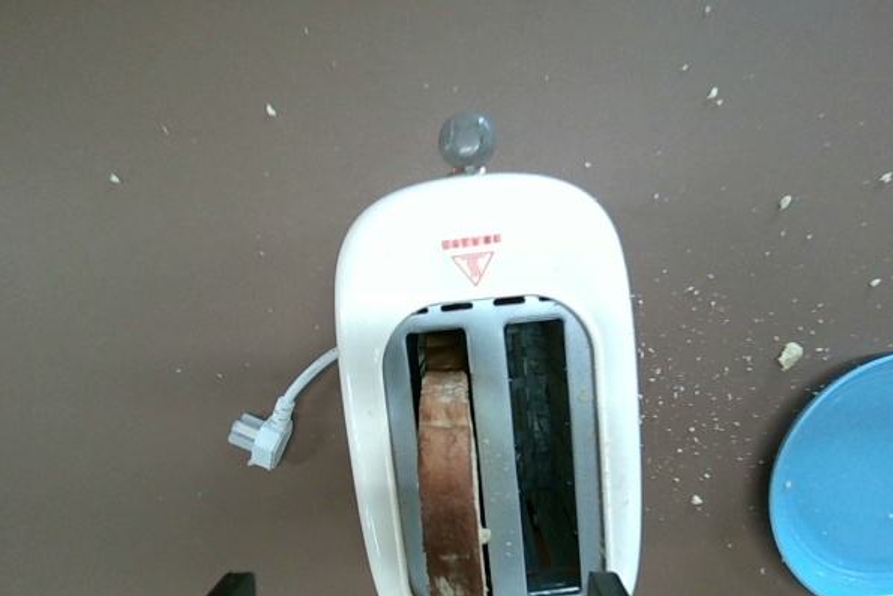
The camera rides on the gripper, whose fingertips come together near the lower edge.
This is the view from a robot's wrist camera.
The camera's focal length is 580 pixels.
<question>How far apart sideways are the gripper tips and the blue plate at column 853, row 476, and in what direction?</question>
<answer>29 centimeters right</answer>
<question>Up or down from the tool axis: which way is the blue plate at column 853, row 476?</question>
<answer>down</answer>
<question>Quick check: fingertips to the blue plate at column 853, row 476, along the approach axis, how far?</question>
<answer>around 25 centimeters</answer>
